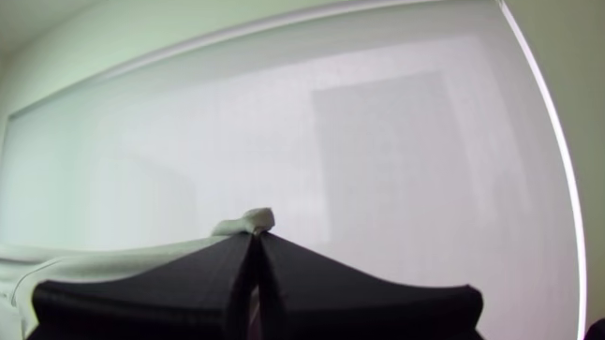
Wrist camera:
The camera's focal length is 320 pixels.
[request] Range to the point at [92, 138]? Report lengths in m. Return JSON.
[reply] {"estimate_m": 0.818}
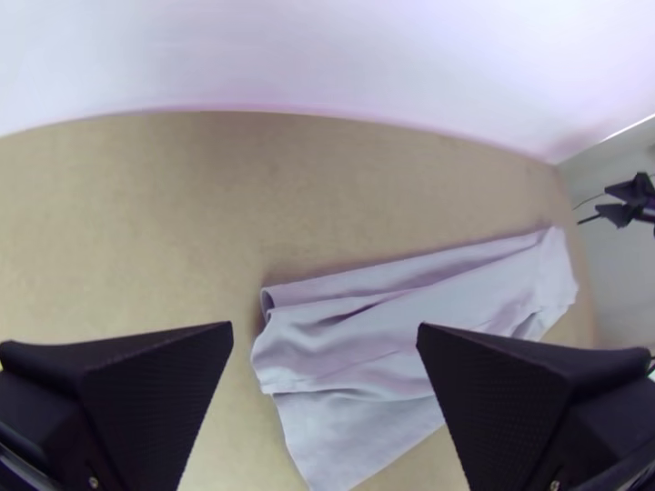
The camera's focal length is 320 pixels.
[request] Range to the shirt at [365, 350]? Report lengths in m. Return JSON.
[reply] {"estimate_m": 0.271}
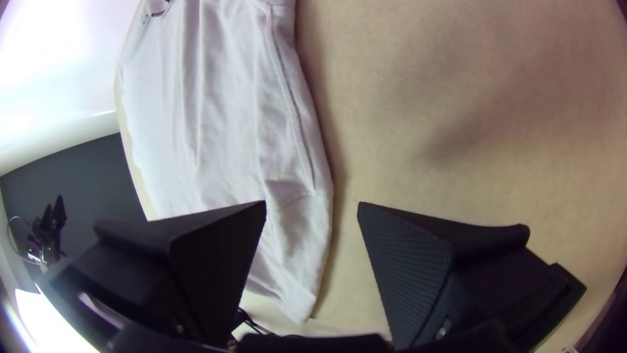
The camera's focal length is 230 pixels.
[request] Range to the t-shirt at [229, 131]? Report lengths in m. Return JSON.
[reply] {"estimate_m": 0.200}
